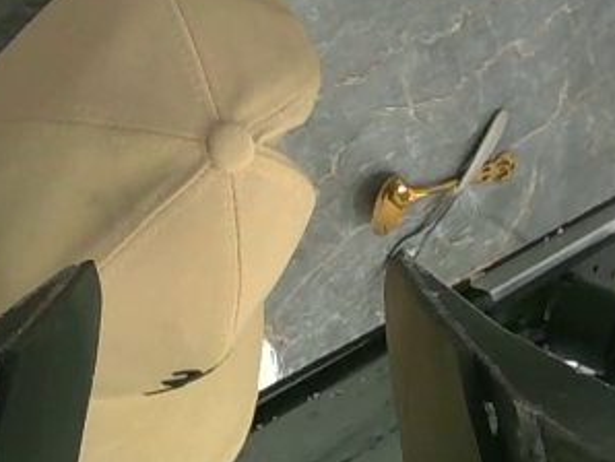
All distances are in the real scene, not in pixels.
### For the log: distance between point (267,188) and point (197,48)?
5.5cm

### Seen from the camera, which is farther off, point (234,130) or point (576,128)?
Point (576,128)

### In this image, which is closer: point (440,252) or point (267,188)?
Point (267,188)

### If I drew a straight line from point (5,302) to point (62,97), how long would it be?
7.7cm

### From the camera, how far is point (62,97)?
26.8cm

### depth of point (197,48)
27.9cm

